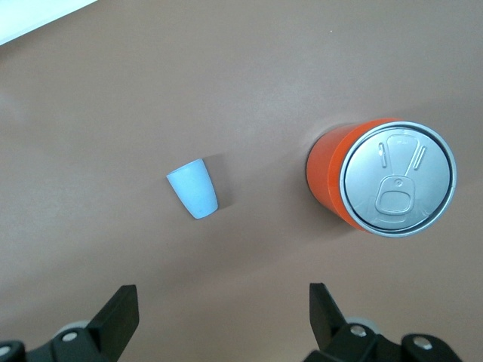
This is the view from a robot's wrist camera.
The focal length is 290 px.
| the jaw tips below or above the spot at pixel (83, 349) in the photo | above |
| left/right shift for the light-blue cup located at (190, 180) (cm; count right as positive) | -8.7 |
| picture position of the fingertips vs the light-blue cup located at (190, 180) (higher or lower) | lower |
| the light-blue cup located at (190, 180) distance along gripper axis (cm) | 40.4 |
